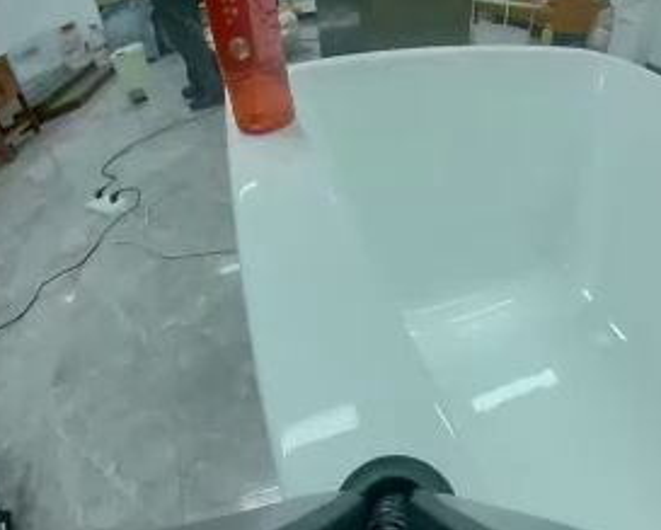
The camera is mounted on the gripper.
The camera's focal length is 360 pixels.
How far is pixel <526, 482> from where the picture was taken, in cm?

45.5 cm

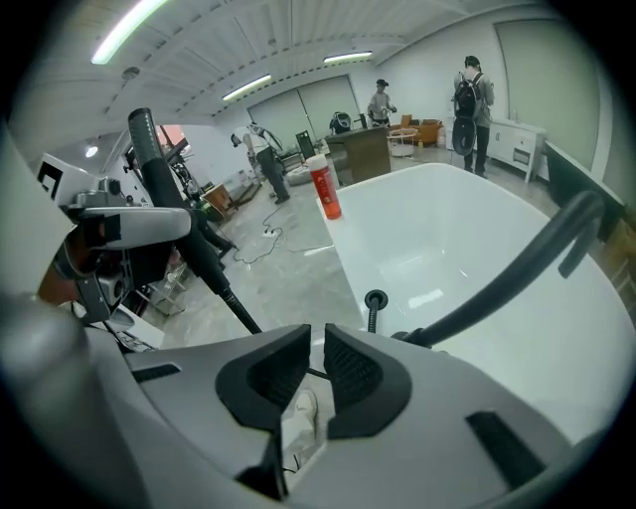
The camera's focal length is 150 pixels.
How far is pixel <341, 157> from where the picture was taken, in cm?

158.0 cm

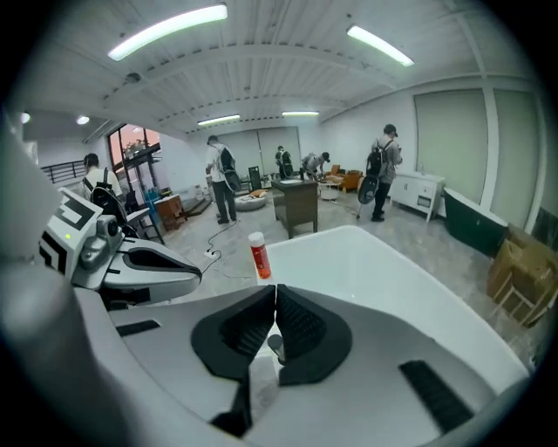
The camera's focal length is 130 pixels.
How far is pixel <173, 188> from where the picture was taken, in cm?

442.4 cm

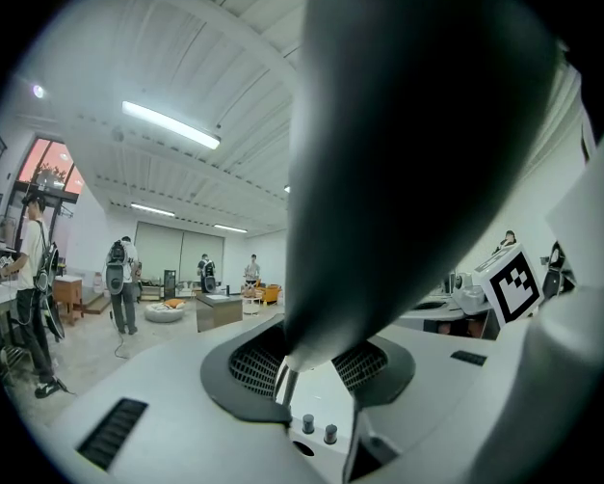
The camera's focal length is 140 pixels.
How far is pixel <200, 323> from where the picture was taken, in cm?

192.3 cm

